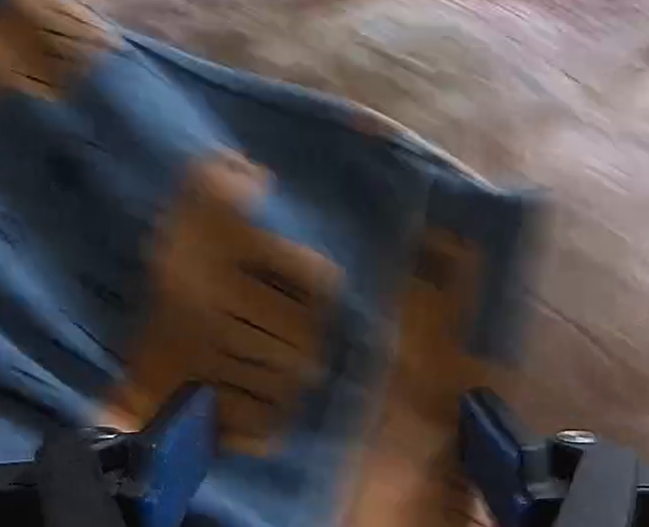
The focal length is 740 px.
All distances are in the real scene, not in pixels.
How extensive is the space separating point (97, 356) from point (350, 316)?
61 mm

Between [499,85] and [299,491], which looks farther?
[499,85]

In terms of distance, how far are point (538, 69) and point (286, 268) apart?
13.5 cm

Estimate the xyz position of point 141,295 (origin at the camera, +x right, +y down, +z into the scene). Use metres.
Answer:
(-0.044, 0.008, 0.174)

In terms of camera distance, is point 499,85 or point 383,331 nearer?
point 383,331

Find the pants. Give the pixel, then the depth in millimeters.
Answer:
(291, 279), 179 millimeters

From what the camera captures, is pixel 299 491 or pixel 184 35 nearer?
pixel 299 491

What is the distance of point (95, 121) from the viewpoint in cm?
19.3

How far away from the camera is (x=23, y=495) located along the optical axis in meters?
0.089

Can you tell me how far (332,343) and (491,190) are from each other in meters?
0.062

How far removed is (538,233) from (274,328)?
0.079m

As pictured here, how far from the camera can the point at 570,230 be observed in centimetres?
20.4

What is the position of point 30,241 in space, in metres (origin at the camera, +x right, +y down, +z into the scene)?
(-0.074, -0.005, 0.178)

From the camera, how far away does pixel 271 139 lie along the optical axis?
0.672ft

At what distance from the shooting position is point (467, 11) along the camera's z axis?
0.267m

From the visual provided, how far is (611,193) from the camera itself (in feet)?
0.710

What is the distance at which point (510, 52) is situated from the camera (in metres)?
0.257

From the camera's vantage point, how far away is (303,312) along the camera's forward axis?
17.7cm
